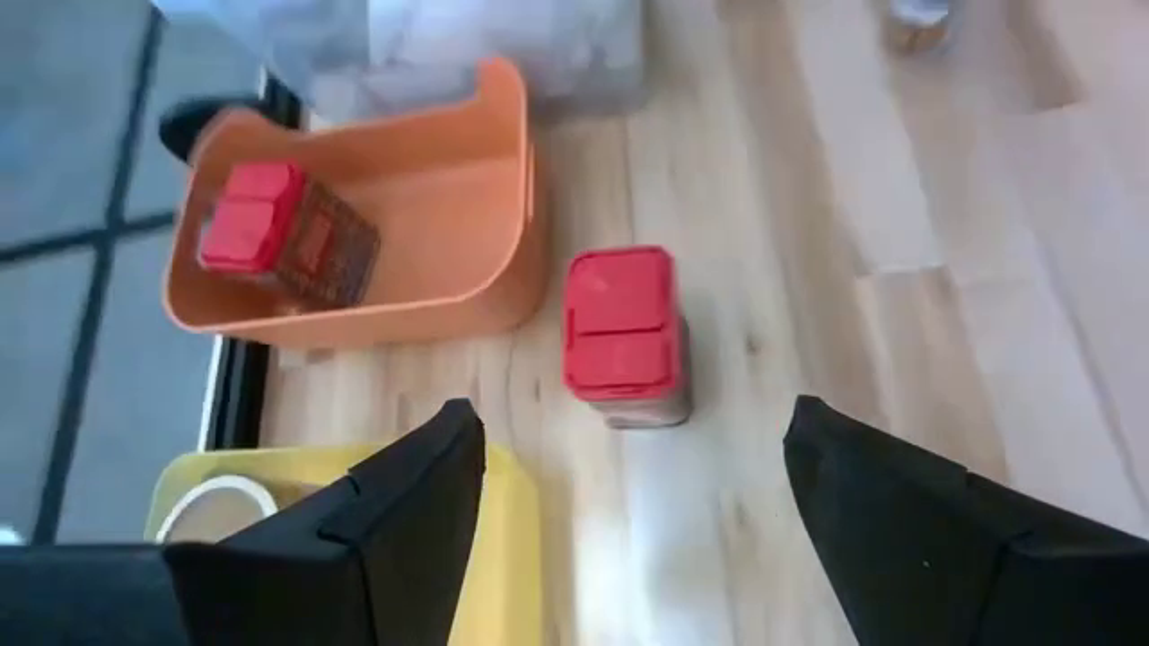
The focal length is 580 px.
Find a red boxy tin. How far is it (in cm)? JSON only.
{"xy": [623, 325], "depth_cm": 23.7}
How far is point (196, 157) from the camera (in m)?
0.338
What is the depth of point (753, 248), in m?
0.327
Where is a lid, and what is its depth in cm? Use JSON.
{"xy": [245, 235], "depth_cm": 30.2}
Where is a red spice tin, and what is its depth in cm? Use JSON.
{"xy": [289, 239], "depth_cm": 30.8}
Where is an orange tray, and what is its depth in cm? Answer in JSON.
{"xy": [433, 173], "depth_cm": 38.5}
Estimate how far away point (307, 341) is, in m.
0.336
